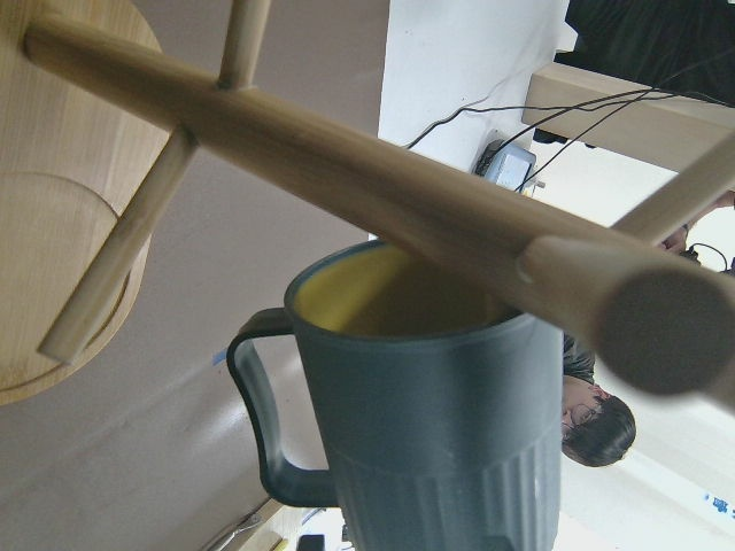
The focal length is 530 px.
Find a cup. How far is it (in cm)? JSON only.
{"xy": [434, 381], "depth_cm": 12.5}
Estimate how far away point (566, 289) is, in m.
0.10
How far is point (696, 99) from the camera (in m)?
0.89
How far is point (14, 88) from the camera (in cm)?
22.0
